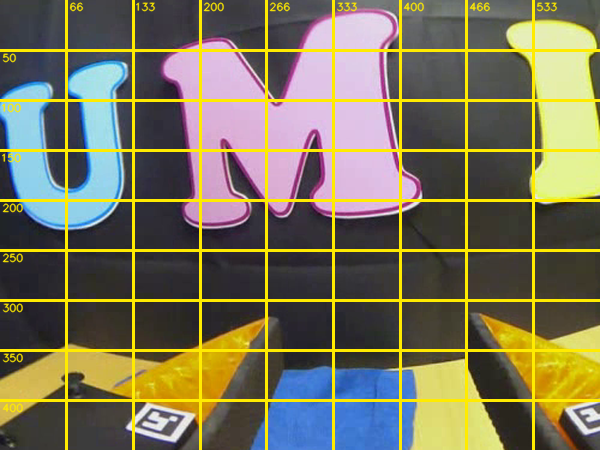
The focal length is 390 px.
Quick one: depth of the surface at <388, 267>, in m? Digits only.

0.510

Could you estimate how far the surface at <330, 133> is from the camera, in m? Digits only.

0.471

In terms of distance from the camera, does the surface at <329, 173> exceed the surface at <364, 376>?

No

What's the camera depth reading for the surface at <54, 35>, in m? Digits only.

0.528

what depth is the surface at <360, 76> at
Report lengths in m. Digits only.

0.448

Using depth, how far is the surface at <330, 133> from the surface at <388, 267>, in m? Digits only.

0.216

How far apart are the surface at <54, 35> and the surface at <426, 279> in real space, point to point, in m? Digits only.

0.790

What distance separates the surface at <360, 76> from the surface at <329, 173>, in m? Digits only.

0.148

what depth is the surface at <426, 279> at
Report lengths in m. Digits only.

0.506

